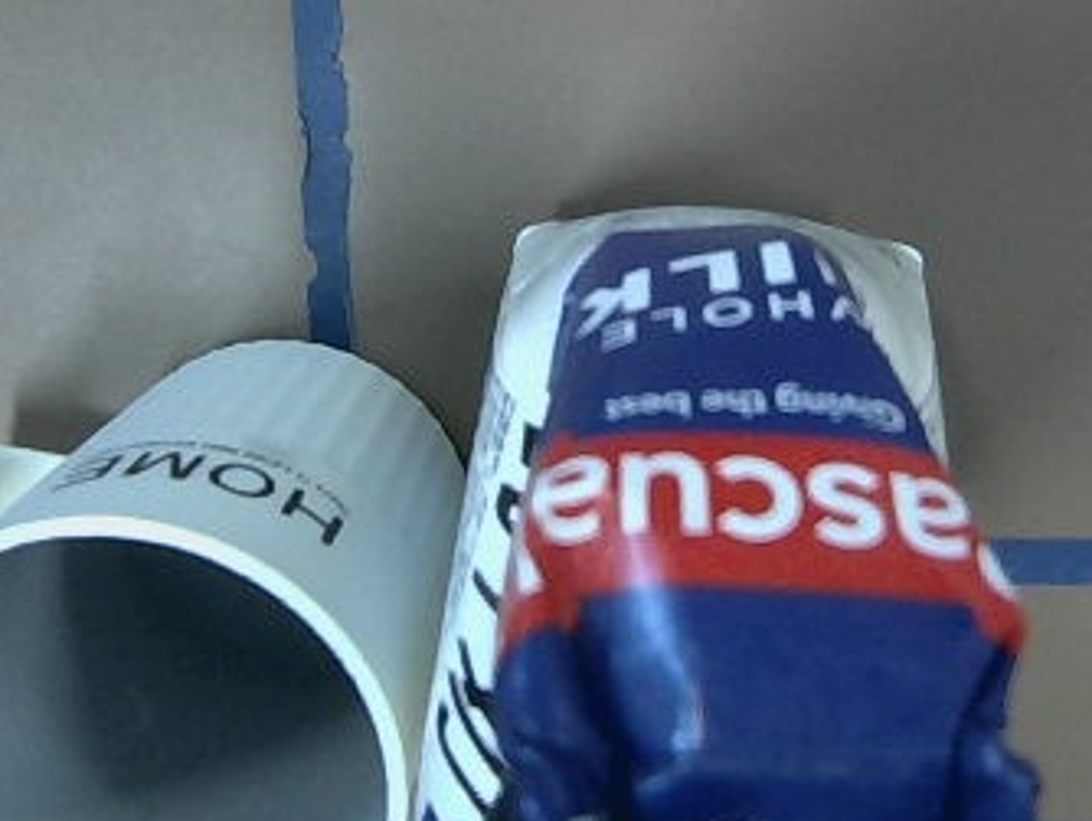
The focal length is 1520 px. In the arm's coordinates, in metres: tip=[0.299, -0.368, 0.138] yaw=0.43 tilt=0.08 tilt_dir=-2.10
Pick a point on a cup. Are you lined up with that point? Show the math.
Cup: at (138, 652)
Spot straight below the gripper: (693, 379)
Offset right in the image ≈ -0.108 m
Offset up in the image ≈ -0.047 m
Image right, in the arm's axes = (cos(yaw), sin(yaw)) = (cos(0.43), sin(0.43)) = (0.909, 0.417)
Image up, in the arm's axes = (-sin(yaw), cos(yaw)) = (-0.417, 0.909)
Move = offset right × image right + offset up × image up = -0.108 × (0.909, 0.417) + (-0.047) × (-0.417, 0.909) = (-0.079, -0.088) m
Target = tip + move = (0.299, -0.368) + (-0.079, -0.088) = (0.220, -0.456) m
Length of the move = √((-0.079)² + (-0.088)²) = 0.118 m
Lined up (within 0.02 m)? 0.118 ≥ 0.02, so no
